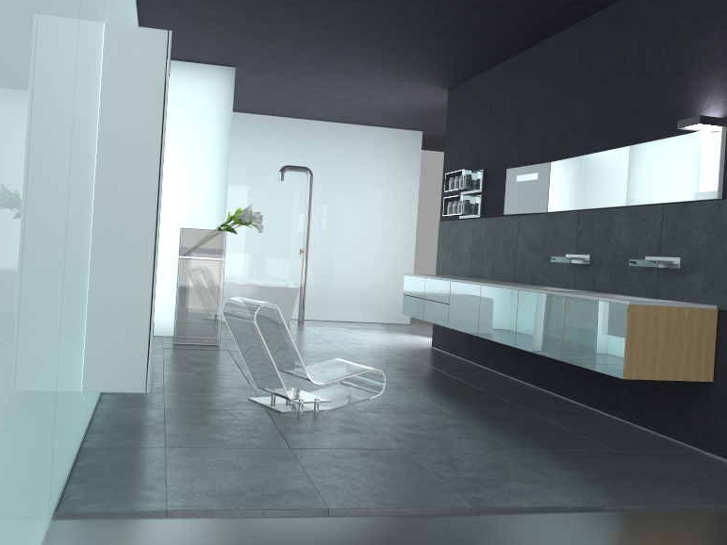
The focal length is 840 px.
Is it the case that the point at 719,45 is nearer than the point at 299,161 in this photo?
Yes

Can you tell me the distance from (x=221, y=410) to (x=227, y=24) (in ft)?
15.8

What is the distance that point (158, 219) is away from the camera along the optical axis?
16.7ft

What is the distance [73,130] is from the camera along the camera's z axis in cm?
371

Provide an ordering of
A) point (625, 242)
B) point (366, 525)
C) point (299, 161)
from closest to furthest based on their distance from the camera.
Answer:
point (366, 525) < point (625, 242) < point (299, 161)

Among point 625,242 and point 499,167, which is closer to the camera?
point 625,242

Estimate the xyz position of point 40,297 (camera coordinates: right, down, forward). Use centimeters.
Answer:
(-116, 9, 300)

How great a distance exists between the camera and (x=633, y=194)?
7.22 metres

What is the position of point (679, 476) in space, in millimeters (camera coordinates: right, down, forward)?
(2027, 1310, 5374)

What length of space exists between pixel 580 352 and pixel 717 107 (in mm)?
2106

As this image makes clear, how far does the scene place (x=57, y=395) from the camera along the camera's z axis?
374cm

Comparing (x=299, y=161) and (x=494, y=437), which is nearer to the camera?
(x=494, y=437)

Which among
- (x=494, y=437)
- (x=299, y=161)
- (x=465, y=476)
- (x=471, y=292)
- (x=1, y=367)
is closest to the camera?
(x=1, y=367)

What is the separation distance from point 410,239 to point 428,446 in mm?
10631

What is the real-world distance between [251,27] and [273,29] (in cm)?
26

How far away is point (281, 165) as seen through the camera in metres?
15.6

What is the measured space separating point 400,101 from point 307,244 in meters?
3.21

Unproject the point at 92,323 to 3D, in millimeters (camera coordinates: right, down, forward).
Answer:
(-1624, 308, 5028)

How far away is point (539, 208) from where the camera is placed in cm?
896

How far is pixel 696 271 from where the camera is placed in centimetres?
634

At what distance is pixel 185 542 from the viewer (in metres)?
3.67

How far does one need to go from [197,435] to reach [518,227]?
5.11 meters

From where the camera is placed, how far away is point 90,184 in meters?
4.72
